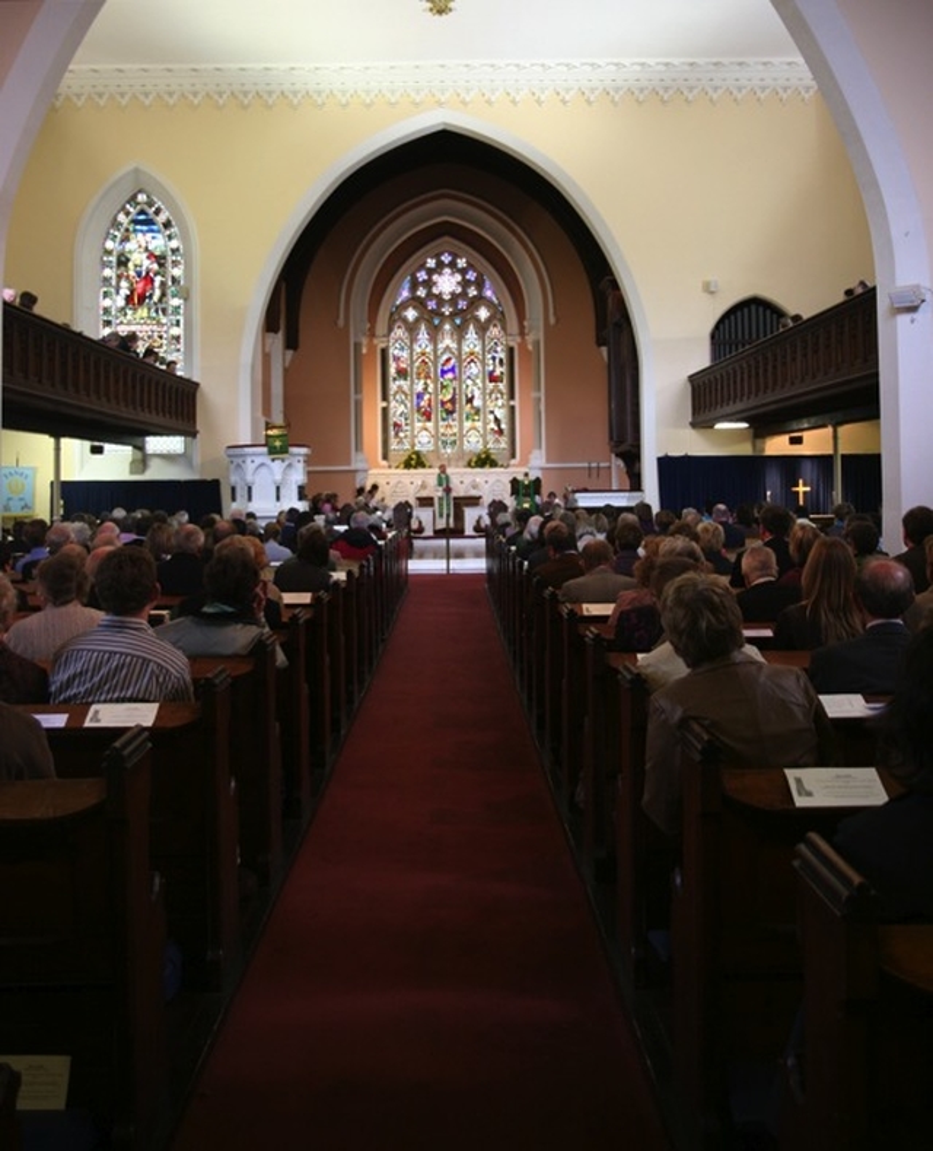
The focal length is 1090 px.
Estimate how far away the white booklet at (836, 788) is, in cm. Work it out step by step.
Edge pixels: (789, 788), (884, 787)
Actual span ≈ 19.3 cm
Span in the image = √((884 − 789)² + (788 − 787)²) = 95 px
Distance = focal length × actual span / span in the image = 1090 × 19.3 / 95 = 221.4 cm
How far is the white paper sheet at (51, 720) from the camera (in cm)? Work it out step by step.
Edge pixels: (33, 717), (68, 716)
Actual span ≈ 9.4 cm
Span in the image = √((68 − 33)² + (717 − 716)²) = 35 px
Distance = focal length × actual span / span in the image = 1090 × 9.4 / 35 = 292.7 cm
